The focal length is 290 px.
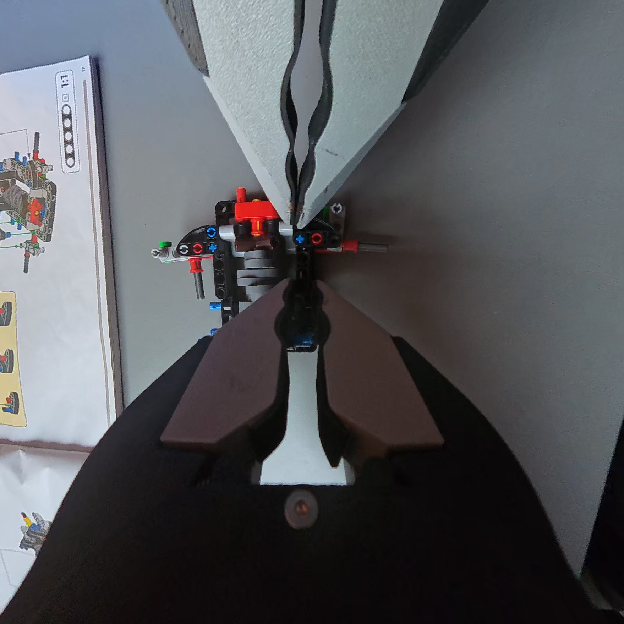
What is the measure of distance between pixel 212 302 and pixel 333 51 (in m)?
0.13

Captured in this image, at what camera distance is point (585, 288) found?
0.15 meters

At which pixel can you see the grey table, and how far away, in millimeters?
[480, 227], 152 millimeters

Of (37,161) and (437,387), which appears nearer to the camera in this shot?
(437,387)

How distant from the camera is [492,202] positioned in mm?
150

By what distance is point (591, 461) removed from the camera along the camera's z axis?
6.01 inches

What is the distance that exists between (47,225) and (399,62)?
23.6cm

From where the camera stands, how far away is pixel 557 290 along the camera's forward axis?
14.9 cm

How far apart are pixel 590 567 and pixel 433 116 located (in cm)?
37.8

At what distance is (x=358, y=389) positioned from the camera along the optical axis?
7.7 centimetres

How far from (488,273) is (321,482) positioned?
0.509ft

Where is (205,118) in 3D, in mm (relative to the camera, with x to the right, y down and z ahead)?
(-65, -118, 171)

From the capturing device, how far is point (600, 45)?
137 mm

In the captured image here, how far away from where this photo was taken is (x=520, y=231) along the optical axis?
0.15m

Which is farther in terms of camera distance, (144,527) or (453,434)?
(453,434)

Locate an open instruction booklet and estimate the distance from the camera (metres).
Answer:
(37, 264), 0.195 metres

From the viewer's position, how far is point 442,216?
155mm

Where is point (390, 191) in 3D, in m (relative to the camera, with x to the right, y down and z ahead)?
(0.043, -0.066, 0.158)

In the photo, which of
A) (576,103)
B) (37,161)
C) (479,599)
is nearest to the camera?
(479,599)
